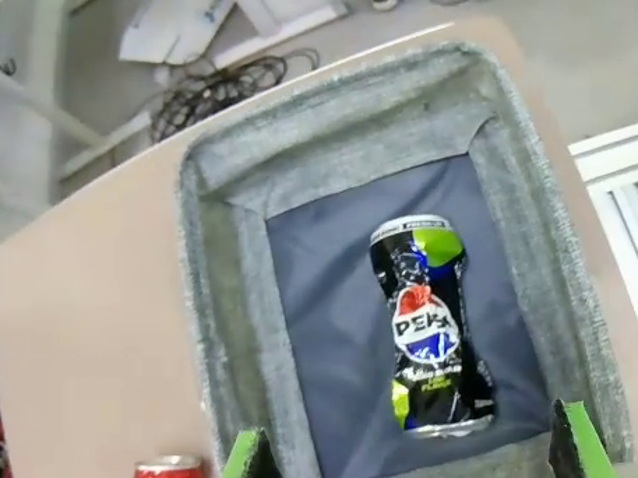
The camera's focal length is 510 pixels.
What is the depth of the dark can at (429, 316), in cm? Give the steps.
True size ≈ 12.9 cm
Opposite edges: (413, 215), (449, 434)
Size in the image = √((449 − 413)² + (434 − 215)²) = 222 px
Depth = focal length × true size ÷ size in the image = 510 × 12.9 ÷ 222 = 29.6 cm
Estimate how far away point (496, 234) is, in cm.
33.8
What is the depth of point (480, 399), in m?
0.277
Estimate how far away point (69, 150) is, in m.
1.617
